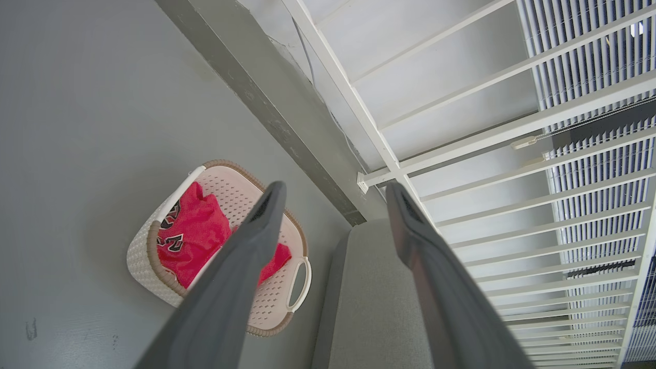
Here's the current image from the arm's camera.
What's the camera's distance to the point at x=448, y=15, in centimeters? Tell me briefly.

Close to 80.4 cm.

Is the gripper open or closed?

Open

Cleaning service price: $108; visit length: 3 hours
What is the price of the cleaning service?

$108

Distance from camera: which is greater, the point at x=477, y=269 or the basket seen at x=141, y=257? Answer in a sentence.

I think the point at x=477, y=269.

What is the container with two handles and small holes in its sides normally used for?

Holding or carrying laundry

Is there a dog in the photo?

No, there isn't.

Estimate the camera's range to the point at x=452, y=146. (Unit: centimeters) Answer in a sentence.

The depth is 88.9 cm.

